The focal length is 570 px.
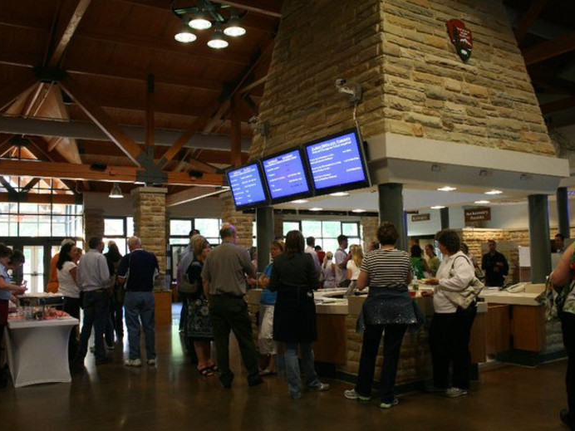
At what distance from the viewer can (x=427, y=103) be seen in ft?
20.1

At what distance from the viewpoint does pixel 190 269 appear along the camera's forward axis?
674 cm

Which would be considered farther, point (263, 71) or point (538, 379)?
point (263, 71)

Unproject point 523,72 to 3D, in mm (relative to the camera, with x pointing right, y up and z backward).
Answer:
(3027, 1837, -7352)

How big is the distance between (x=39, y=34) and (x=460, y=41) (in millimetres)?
8504

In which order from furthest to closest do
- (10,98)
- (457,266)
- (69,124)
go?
(69,124) → (10,98) → (457,266)

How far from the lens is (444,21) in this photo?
6593 millimetres

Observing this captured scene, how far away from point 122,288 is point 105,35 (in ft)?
18.3

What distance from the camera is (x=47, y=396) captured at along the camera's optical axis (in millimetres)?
5523

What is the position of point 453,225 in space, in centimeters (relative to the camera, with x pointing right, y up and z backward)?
(568, -34, -1955)

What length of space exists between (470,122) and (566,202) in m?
7.16

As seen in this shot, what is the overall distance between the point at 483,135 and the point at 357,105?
1.60 meters

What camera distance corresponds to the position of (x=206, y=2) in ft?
24.5

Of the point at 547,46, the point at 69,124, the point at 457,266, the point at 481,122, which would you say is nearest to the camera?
the point at 457,266

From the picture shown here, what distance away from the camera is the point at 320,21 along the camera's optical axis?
701cm

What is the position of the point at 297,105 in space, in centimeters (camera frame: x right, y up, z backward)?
(13, 138, -715)

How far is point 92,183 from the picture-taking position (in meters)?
21.5

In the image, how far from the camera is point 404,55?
6020 millimetres

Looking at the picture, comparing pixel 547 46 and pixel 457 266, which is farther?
pixel 547 46

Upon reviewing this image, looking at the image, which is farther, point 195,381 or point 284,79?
point 284,79

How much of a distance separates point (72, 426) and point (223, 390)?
156 cm

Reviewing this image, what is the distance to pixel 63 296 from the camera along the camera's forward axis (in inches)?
292

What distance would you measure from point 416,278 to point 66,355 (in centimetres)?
512
